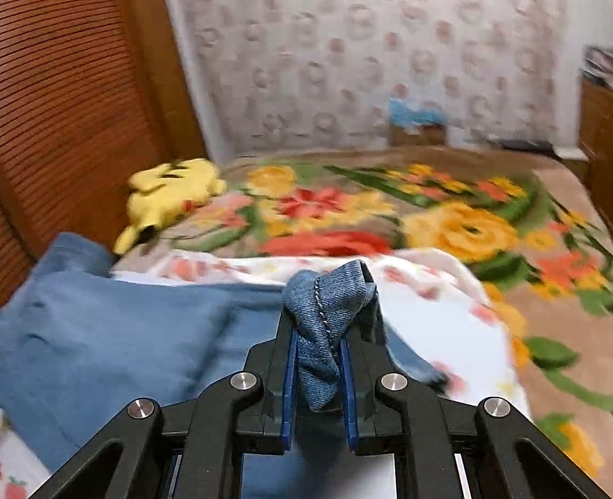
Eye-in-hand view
Locate the jeans with one point. -> (328, 311)
Give me the range from the camera to pixel (577, 3). Roughly is fine. Say it as you would aloud. -> One hundred eleven centimetres.
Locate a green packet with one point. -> Not in frame.
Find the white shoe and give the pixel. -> Not in view.
Tell me the distance between pixel (588, 252) and pixel (612, 146). Roughly is fine. Say it as you would aloud. -> Eighty-two centimetres.
